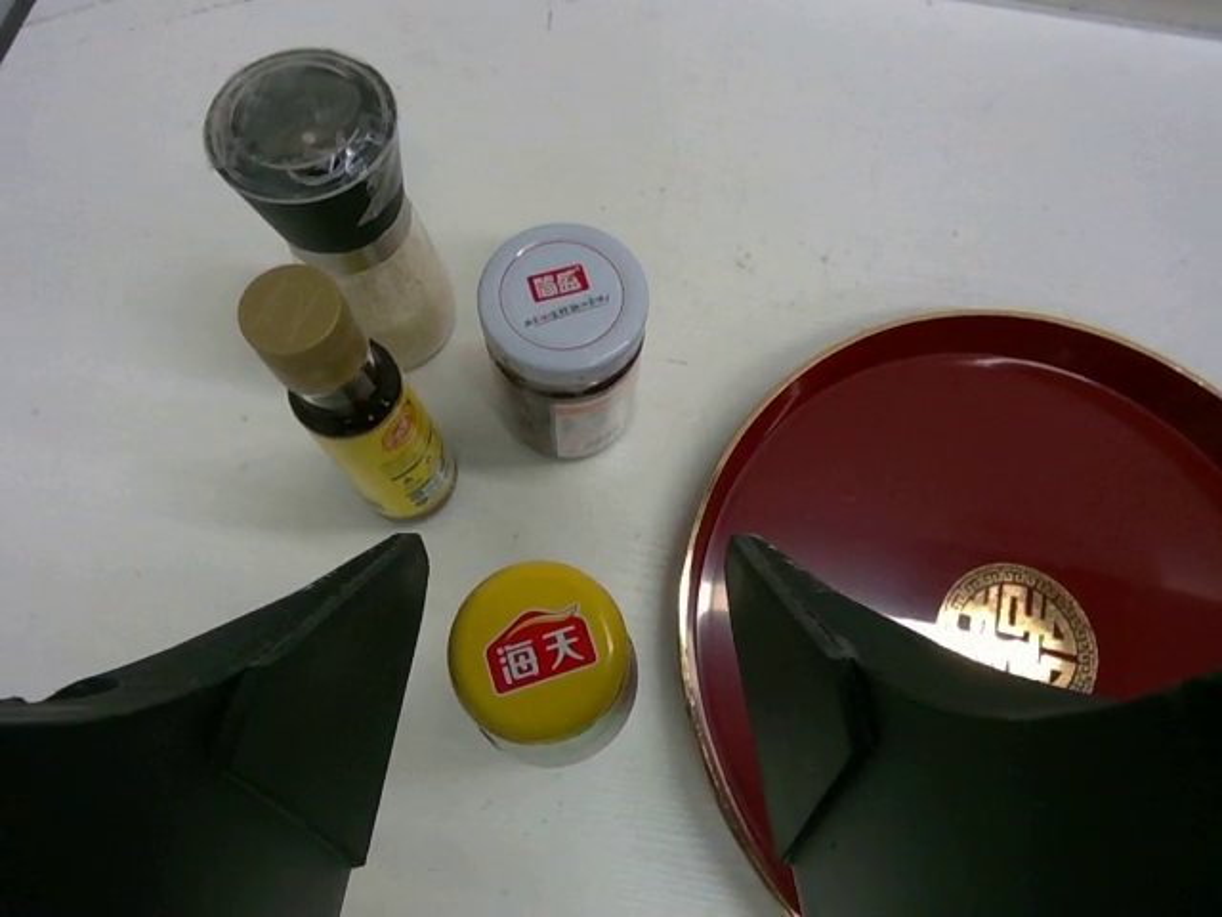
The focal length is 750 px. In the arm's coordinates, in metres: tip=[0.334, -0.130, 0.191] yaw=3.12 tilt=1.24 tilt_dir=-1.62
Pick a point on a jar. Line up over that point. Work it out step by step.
Jar: pixel (562, 287)
Going straight down, the gripper lands at: (558, 654)
Error right in the image: about -0.002 m
Error up in the image: about 0.117 m
Image right, in the arm's axes = (cos(yaw), sin(yaw)) = (cos(3.12), sin(3.12)) = (-1.000, 0.022)
Image up, in the arm's axes = (-sin(yaw), cos(yaw)) = (-0.022, -1.000)
Move = error right * image right + error up * image up = -0.002 * (-1.000, 0.022) + 0.117 * (-0.022, -1.000) = (-0.001, -0.117) m
New position = tip + move = (0.334, -0.130) + (-0.001, -0.117) = (0.333, -0.247) m
Length of the move = sqrt((-0.001)^2 + (-0.117)^2) = 0.117 m
Already lined up (within 0.02 m)? 0.117 >= 0.02, so no
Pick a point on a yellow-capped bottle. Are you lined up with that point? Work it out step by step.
Yellow-capped bottle: pixel (350, 396)
Going straight down, the gripper lands at: (558, 654)
Error right in the image: about -0.066 m
Error up in the image: about 0.064 m
Image right, in the arm's axes = (cos(yaw), sin(yaw)) = (cos(3.12), sin(3.12)) = (-1.000, 0.022)
Image up, in the arm's axes = (-sin(yaw), cos(yaw)) = (-0.022, -1.000)
Move = error right * image right + error up * image up = -0.066 * (-1.000, 0.022) + 0.064 * (-0.022, -1.000) = (0.065, -0.065) m
New position = tip + move = (0.334, -0.130) + (0.065, -0.065) = (0.399, -0.195) m
Length of the move = sqrt(0.065^2 + (-0.065)^2) = 0.092 m
Lined up (within 0.02 m)? 0.092 >= 0.02, so no
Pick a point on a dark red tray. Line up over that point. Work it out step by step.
Dark red tray: pixel (944, 447)
Going straight down, the gripper lands at: (558, 654)
Error right in the image: about 0.180 m
Error up in the image: about 0.093 m
Image right, in the arm's axes = (cos(yaw), sin(yaw)) = (cos(3.12), sin(3.12)) = (-1.000, 0.022)
Image up, in the arm's axes = (-sin(yaw), cos(yaw)) = (-0.022, -1.000)
Move = error right * image right + error up * image up = 0.180 * (-1.000, 0.022) + 0.093 * (-0.022, -1.000) = (-0.182, -0.089) m
New position = tip + move = (0.334, -0.130) + (-0.182, -0.089) = (0.152, -0.219) m
Length of the move = sqrt((-0.182)^2 + (-0.089)^2) = 0.203 m
Already lined up (within 0.02 m)? 0.203 >= 0.02, so no
